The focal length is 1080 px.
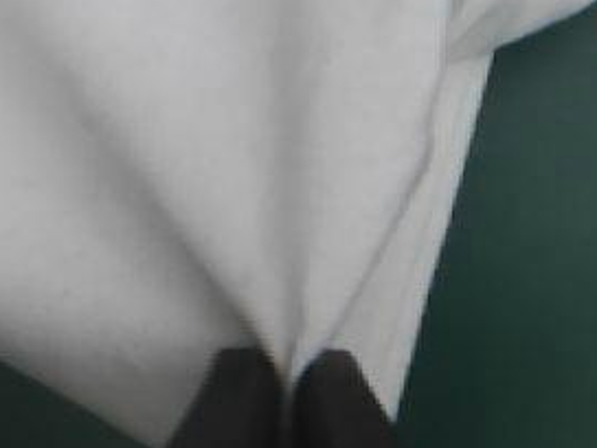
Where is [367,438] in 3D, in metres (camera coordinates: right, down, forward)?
(0.006, 0.019, 0.099)

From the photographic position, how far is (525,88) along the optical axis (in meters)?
0.219

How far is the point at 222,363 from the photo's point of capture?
114mm

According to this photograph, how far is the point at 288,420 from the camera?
0.357ft

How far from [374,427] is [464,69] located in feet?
0.404

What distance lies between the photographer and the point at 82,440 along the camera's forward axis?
0.224 m

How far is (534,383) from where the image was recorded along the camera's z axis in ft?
0.720

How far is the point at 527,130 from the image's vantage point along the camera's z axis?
0.219 m

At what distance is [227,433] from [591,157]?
14.0 centimetres

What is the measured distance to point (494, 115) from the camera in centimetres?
22.0

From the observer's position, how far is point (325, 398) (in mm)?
106

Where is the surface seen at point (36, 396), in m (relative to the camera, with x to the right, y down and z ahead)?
(-0.054, 0.035, 0.225)

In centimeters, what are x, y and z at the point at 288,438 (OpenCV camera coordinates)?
(-0.1, 2.1, 10.9)

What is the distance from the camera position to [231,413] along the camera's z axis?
0.102 metres
